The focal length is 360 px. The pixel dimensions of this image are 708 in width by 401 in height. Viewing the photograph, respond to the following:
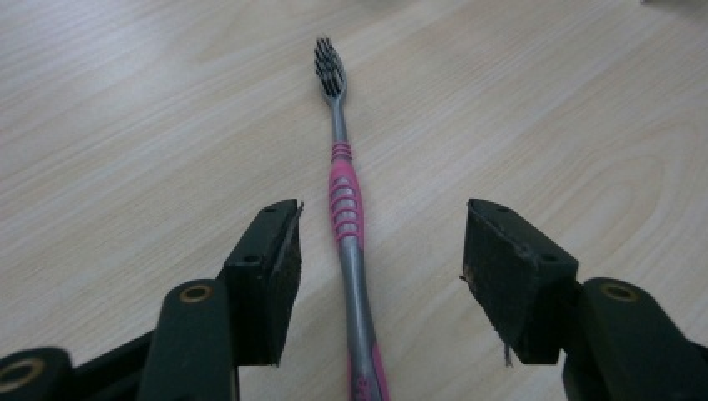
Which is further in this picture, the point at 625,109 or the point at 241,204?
the point at 625,109

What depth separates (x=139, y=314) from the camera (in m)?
0.127

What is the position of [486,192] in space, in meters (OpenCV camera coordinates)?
(0.057, -0.003, 0.154)

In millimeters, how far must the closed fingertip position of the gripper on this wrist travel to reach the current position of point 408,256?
35

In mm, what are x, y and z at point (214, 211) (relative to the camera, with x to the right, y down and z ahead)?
(-56, 5, 147)

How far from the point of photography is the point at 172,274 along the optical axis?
0.134m

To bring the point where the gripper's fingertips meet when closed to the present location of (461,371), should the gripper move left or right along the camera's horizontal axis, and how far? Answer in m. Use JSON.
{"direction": "right", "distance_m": 0.026}

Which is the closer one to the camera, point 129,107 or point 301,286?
point 301,286

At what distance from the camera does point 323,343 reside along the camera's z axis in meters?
0.125

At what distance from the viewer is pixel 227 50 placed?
189 mm

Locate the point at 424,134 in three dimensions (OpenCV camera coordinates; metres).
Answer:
(0.034, -0.030, 0.167)

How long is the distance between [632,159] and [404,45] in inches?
4.73

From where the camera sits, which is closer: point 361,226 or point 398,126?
point 361,226

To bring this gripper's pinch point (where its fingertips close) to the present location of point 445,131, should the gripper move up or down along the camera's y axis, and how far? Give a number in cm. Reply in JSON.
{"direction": "up", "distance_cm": 3.9}

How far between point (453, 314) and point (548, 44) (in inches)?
6.03

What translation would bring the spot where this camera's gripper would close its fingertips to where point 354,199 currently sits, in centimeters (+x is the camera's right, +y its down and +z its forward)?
(-1.0, -0.7, 3.2)

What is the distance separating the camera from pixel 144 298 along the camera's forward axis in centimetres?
13.0

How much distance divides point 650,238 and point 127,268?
20.5cm

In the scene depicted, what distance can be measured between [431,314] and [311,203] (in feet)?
0.210

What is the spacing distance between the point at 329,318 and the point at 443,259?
0.049 metres

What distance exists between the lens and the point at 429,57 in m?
0.187

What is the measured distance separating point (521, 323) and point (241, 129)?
5.52 inches

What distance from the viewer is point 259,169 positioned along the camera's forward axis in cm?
15.7

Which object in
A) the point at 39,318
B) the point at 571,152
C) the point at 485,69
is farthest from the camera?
the point at 485,69

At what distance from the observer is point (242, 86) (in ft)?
0.587

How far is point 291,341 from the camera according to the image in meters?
0.125

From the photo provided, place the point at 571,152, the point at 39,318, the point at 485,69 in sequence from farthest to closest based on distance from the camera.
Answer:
the point at 485,69
the point at 571,152
the point at 39,318
